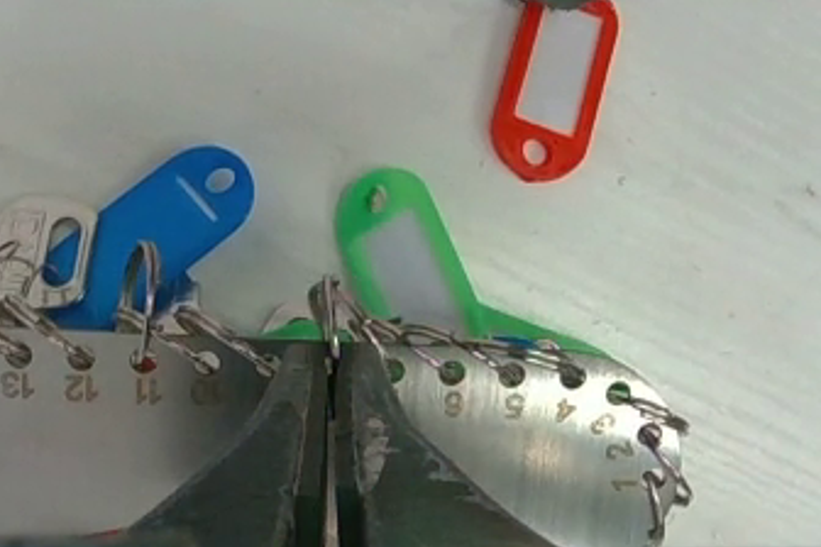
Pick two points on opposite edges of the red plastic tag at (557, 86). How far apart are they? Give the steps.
Real size ≈ 2.2 cm
Opposite edges: (506, 73), (601, 98)
Size in the image = √((601 − 506)² + (98 − 73)²) = 98 px
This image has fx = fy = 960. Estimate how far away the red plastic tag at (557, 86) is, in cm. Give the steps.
Distance from the camera = focal length × real size ÷ size in the image = 960 × 2.2 ÷ 98 = 21.6 cm
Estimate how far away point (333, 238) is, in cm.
19.9
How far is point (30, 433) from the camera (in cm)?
15.5
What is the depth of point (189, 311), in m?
0.178
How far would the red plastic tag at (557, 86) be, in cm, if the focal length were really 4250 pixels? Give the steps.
Distance from the camera = focal length × real size ÷ size in the image = 4250 × 2.2 ÷ 98 = 95.4 cm
